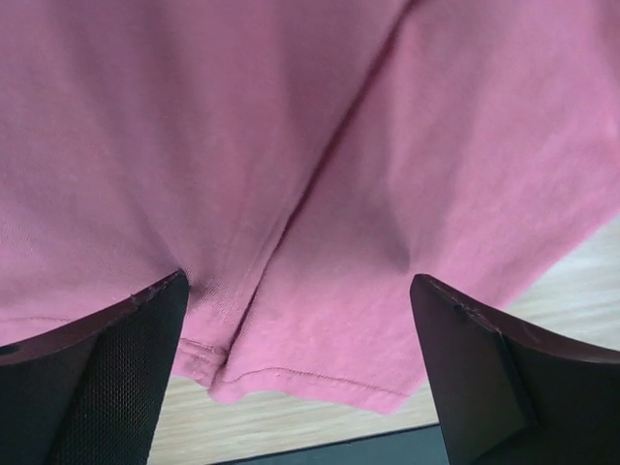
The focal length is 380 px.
1. Along the approach direction, how far is the cloth near column 306, row 154 past the fingertips in mm?
It's 14 millimeters.
